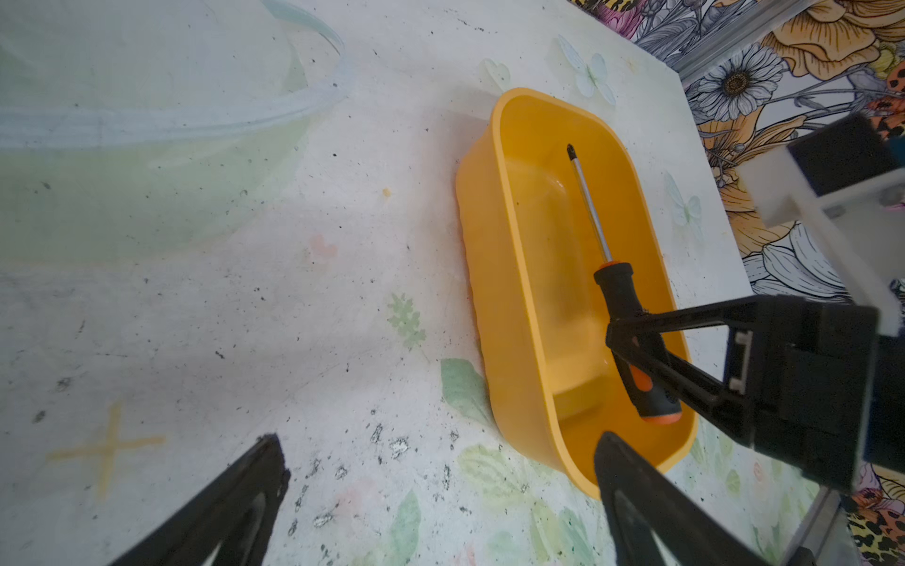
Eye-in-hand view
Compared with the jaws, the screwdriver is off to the right.
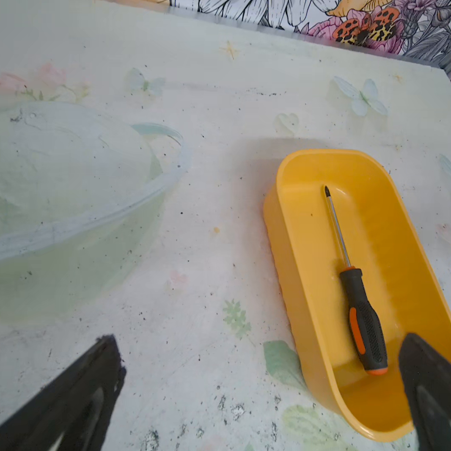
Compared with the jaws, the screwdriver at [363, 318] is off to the right.
